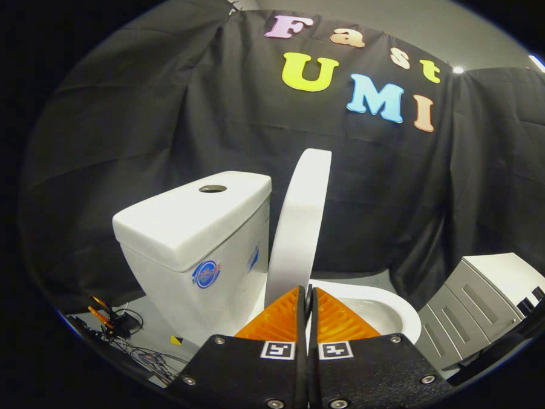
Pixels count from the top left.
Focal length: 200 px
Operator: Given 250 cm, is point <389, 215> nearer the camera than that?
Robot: Yes
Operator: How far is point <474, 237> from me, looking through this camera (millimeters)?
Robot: ~673 mm
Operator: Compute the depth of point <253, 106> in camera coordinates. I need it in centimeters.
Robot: ~92.7 cm
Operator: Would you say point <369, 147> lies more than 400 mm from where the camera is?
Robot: Yes
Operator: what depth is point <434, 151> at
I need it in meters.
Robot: ~0.894 m
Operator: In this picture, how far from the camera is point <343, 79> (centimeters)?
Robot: ~82.3 cm
